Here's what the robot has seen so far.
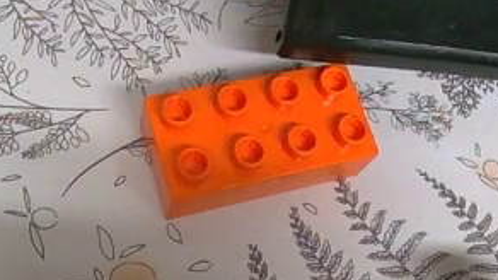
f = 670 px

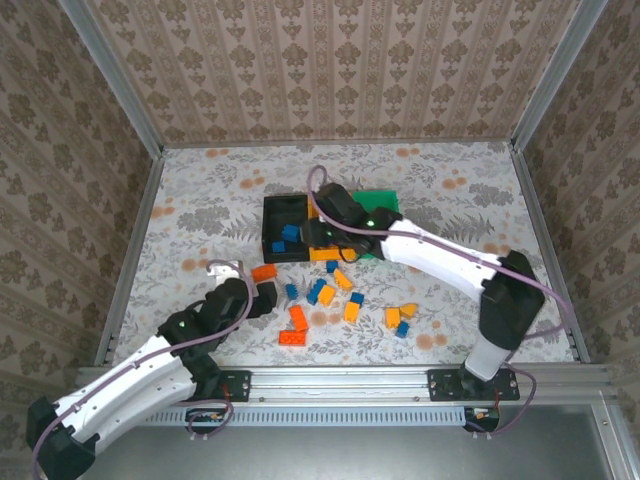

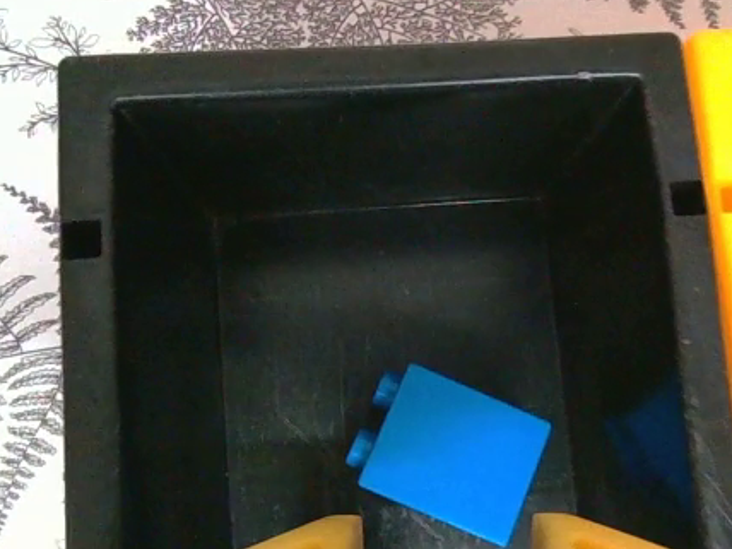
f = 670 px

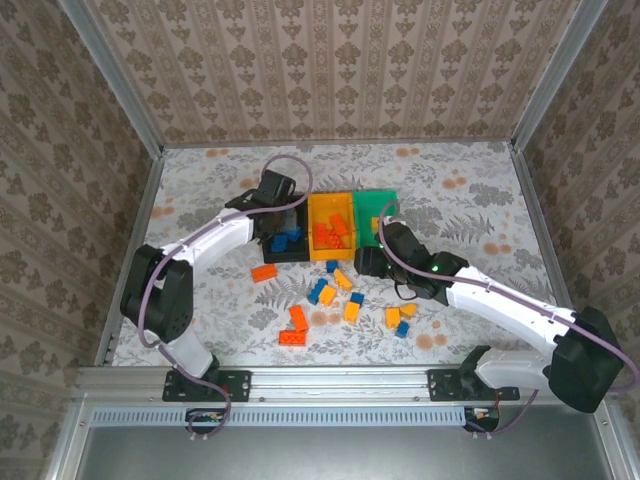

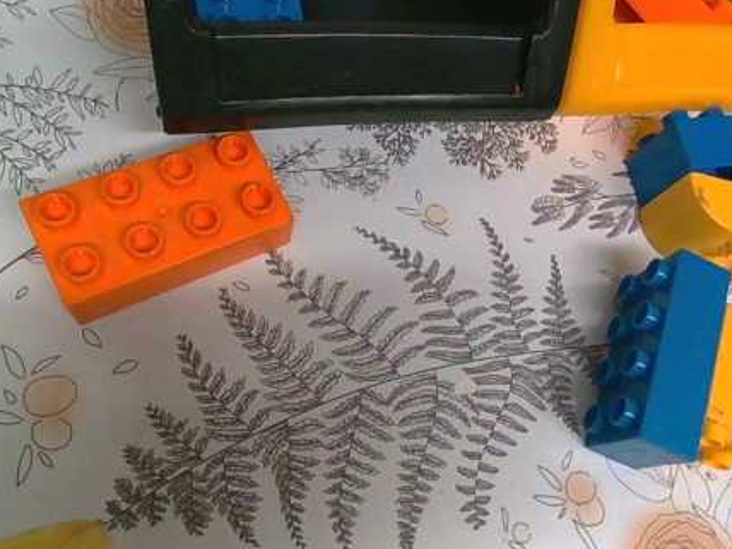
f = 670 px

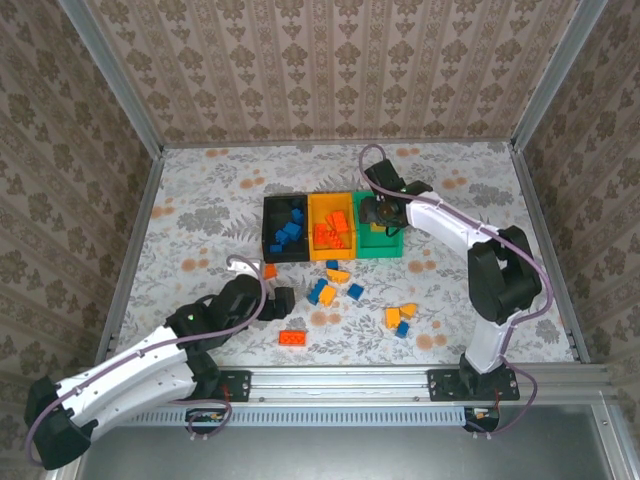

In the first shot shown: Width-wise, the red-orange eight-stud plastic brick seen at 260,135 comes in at 34 mm.
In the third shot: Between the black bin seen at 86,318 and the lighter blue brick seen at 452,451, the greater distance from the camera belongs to the lighter blue brick.
